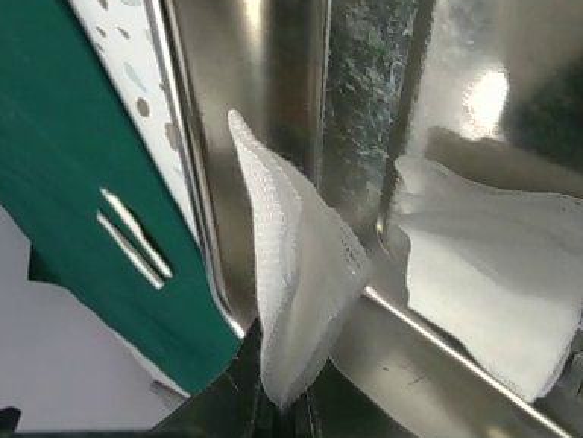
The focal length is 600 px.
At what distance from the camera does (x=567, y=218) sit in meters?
0.121

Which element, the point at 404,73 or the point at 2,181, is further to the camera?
the point at 2,181

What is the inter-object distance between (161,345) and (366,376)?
46.7 cm

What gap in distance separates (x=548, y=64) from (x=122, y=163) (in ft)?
0.831

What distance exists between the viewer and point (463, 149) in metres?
0.141

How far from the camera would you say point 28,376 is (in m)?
0.867

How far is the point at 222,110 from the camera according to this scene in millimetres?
146

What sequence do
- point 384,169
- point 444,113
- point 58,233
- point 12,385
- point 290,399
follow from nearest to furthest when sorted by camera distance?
point 290,399
point 444,113
point 384,169
point 58,233
point 12,385

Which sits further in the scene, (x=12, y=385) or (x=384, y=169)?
(x=12, y=385)

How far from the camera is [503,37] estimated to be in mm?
115

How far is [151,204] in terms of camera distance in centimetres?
33.2

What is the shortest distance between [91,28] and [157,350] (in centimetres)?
47.4

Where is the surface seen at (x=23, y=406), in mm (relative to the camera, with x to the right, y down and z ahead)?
(-397, 278, 864)

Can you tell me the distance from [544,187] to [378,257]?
7.8 cm

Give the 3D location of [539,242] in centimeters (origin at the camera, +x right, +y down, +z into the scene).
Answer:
(5.2, 0.5, 12.5)

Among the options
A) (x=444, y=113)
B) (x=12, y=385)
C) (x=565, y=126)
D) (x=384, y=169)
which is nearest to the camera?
(x=565, y=126)

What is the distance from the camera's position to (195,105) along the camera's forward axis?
5.21 inches

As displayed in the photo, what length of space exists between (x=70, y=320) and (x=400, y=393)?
2.629 feet

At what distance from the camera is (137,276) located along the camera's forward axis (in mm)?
480

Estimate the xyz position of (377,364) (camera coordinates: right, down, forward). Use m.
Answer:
(0.030, 0.050, 0.203)

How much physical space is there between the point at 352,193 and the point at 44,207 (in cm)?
47.7

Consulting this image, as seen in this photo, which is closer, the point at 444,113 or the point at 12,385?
the point at 444,113

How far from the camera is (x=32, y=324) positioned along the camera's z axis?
87.2cm
